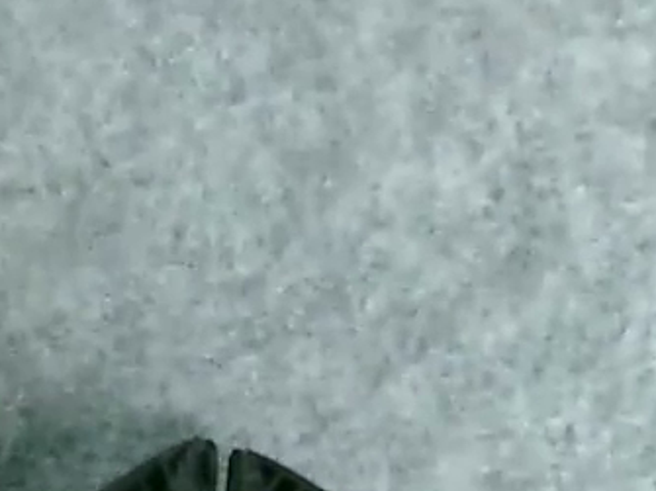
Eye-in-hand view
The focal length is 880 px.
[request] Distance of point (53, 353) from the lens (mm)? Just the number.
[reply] 132
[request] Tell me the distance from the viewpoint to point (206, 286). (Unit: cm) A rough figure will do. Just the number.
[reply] 13
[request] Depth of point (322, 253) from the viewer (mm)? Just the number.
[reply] 136
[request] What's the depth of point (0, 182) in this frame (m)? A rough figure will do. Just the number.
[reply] 0.14
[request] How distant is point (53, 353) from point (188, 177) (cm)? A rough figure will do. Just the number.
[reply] 3
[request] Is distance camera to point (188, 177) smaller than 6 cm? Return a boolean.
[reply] False
